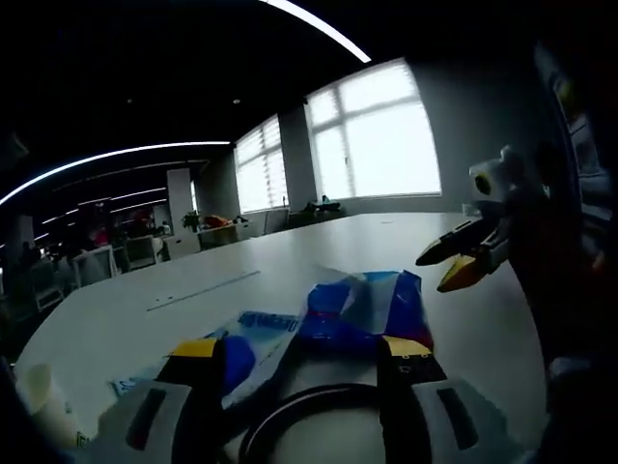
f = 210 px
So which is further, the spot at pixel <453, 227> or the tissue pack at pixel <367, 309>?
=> spot at pixel <453, 227>
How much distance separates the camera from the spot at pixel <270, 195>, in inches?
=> 157
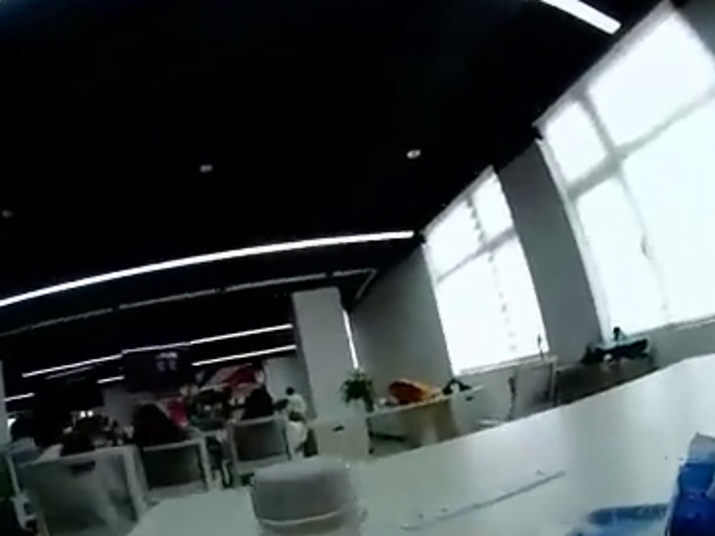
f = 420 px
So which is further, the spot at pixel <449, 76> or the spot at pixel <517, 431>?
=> spot at pixel <449, 76>
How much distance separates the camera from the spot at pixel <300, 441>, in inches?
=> 120
